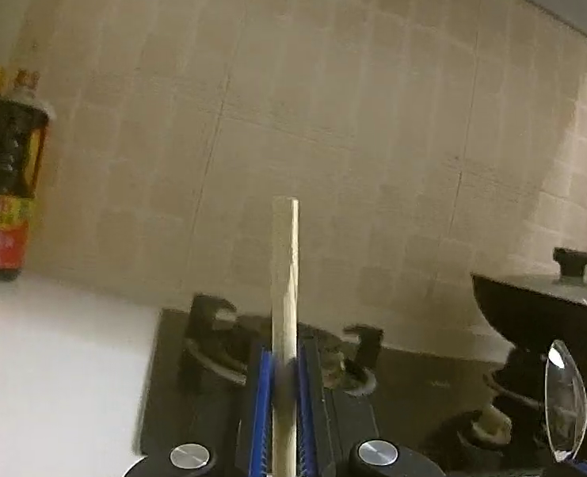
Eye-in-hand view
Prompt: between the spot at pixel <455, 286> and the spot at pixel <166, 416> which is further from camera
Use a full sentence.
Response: Of the spot at pixel <455, 286> and the spot at pixel <166, 416>, the one farther from the camera is the spot at pixel <455, 286>.

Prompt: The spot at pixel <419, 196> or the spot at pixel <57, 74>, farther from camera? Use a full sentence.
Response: Depth comparison of the spot at pixel <419, 196> and the spot at pixel <57, 74>: the farther is the spot at pixel <419, 196>.

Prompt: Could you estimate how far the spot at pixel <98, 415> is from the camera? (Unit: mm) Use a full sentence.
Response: The spot at pixel <98, 415> appears at a camera distance of 312mm.

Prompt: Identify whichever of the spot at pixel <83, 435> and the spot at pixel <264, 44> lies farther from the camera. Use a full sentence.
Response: Of the spot at pixel <83, 435> and the spot at pixel <264, 44>, the one farther from the camera is the spot at pixel <264, 44>.

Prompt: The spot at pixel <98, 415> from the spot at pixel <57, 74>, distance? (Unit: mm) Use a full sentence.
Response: The distance of the spot at pixel <98, 415> from the spot at pixel <57, 74> is about 605mm.

